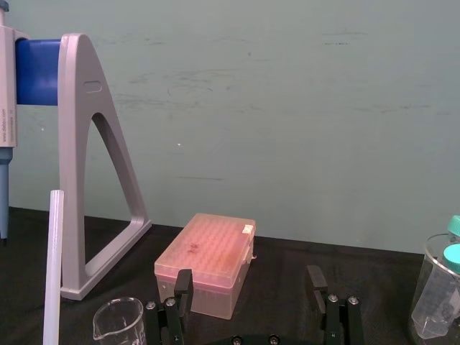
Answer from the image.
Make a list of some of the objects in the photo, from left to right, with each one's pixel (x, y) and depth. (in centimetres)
- pipette: [3, 136], 28.8 cm
- white plastic rod: [53, 274], 14.5 cm
- pipette stand: [84, 95], 29.4 cm
- glass beaker: [119, 321], 25.0 cm
- pink pipette tip box: [218, 250], 31.1 cm
- clear plastic beaker: [433, 267], 22.9 cm
- glass beaker: [435, 245], 24.5 cm
- clear tube with teal cap: [438, 305], 24.1 cm

